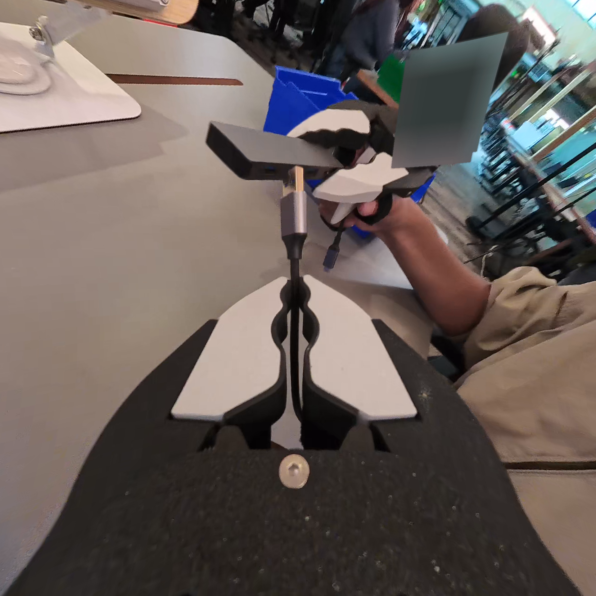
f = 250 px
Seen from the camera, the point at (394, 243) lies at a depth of 13.4 in.
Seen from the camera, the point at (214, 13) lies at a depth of 96.1 in.
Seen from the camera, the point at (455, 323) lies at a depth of 15.0 in.
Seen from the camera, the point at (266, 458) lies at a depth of 2.0 in.
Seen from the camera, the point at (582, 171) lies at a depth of 152.0 in.
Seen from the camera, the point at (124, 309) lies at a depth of 8.1 in.
